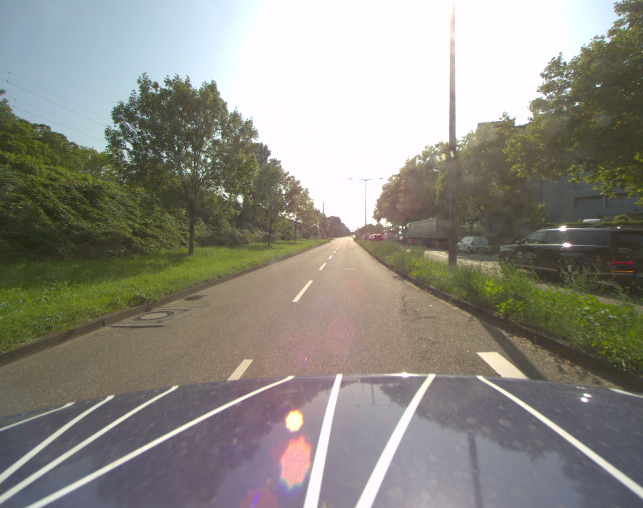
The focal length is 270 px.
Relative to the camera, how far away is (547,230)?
31698 mm

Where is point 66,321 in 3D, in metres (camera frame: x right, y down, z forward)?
(-4.31, 1.14, 5.08)

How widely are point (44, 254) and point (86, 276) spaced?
397cm

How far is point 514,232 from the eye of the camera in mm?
37357

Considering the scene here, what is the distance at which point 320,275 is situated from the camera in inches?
450

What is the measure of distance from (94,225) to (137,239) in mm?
2028

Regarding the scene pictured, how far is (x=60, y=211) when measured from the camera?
14.2 m

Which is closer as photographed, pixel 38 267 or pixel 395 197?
pixel 38 267

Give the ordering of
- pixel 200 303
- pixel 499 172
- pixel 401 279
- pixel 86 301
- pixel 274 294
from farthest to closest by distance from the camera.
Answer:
pixel 499 172
pixel 401 279
pixel 274 294
pixel 200 303
pixel 86 301

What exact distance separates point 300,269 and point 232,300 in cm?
619

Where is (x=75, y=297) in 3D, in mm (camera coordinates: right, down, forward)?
(-5593, 980, 6776)

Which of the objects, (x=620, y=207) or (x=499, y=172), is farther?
(x=620, y=207)

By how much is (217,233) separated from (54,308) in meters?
19.3

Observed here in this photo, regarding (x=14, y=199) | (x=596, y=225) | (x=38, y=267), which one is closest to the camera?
(x=38, y=267)

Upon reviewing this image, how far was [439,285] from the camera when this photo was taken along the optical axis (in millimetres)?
6717

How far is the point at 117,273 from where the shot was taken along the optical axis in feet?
31.9

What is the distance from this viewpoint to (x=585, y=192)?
50.4 metres

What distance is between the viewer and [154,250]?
16.2m

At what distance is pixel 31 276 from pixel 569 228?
1709 inches

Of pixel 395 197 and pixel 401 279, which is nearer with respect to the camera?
pixel 401 279

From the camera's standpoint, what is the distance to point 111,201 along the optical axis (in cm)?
1898

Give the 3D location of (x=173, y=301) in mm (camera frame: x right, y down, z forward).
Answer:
(-3602, 1150, 7127)

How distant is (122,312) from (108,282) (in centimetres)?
333
